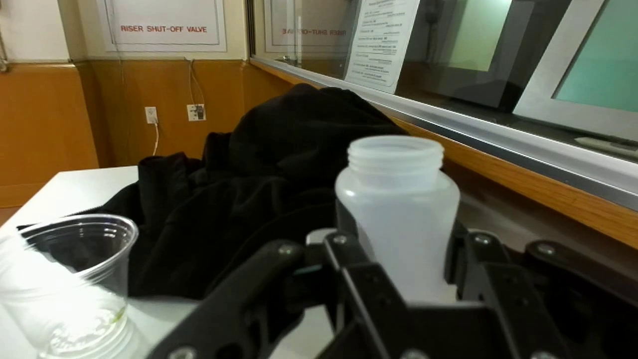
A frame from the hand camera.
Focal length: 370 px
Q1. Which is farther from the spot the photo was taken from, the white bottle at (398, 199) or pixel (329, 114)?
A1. pixel (329, 114)

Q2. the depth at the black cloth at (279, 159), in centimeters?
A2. 42.2 cm

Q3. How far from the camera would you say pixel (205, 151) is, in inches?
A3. 16.9 in

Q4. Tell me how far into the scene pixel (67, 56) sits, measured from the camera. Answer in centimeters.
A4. 224.4 cm

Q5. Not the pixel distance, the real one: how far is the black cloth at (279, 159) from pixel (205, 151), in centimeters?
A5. 8.9 cm

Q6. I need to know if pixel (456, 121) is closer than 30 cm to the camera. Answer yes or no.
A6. no

